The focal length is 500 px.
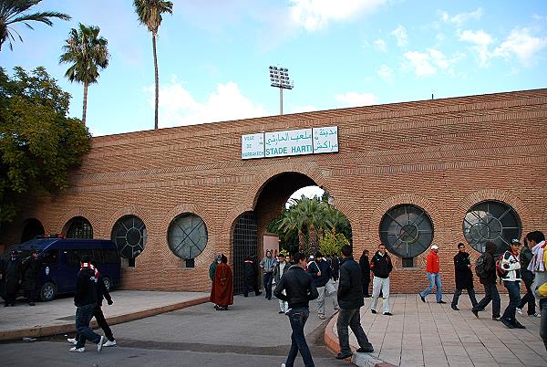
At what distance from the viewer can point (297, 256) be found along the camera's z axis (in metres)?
7.62

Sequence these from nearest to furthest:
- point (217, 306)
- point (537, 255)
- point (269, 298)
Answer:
1. point (537, 255)
2. point (217, 306)
3. point (269, 298)

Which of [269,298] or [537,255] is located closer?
[537,255]

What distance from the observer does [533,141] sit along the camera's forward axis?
682 inches

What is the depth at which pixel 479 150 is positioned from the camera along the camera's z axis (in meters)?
17.9

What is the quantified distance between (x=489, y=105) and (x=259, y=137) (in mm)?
8818

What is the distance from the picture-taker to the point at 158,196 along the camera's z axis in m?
22.1

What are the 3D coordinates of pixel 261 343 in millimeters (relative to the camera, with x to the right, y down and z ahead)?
(-247, 3205, 10008)

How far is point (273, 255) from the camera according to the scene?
20.2 m

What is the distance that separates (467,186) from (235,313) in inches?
365

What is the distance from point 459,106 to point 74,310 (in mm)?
14703

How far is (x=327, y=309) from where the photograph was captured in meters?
15.8

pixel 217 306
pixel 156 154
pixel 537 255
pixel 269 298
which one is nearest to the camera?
pixel 537 255

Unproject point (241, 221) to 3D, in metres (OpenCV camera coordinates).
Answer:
(-1.38, 1.62, 21.33)

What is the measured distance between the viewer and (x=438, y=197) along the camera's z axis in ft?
59.1

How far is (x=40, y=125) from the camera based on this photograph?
20906 mm

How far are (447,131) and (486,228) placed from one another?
3715 mm

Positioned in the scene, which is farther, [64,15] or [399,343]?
[64,15]

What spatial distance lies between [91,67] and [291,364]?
107 ft

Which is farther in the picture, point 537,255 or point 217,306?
point 217,306

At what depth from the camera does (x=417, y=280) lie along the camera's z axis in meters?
17.8

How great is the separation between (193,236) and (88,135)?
748 cm

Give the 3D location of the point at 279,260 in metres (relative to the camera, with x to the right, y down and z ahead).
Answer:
(0.22, 2.91, 18.86)
